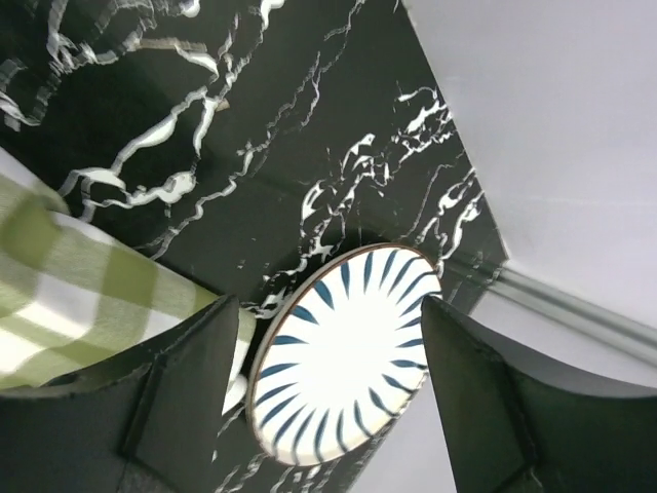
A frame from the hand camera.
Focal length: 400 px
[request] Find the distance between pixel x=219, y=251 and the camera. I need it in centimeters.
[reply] Roughly 23.9 centimeters.
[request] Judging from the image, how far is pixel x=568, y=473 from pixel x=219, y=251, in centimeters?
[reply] 20.9 centimeters
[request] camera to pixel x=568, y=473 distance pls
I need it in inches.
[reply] The camera is 2.4 inches from pixel x=568, y=473.
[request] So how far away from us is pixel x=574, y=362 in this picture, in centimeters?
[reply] Around 43.6 centimeters.
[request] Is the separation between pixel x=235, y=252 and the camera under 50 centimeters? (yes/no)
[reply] yes
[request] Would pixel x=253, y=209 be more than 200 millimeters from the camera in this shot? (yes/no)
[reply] yes
